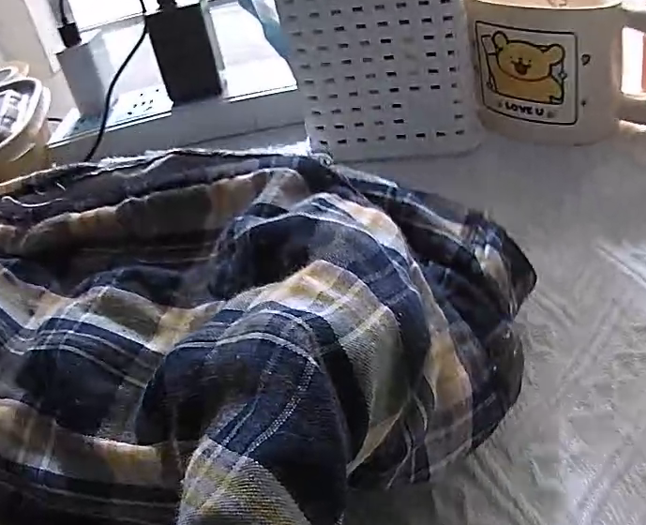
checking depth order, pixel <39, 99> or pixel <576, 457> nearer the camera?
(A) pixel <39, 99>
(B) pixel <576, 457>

B

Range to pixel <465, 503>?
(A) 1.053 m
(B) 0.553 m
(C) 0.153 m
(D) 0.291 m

C

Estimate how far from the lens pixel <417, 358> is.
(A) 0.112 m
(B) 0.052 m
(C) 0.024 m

A

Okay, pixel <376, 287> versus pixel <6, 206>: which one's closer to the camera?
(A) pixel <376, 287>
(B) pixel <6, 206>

A

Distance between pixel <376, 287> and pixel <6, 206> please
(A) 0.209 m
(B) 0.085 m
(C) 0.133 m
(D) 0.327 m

C

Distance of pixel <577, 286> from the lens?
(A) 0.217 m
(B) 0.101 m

A

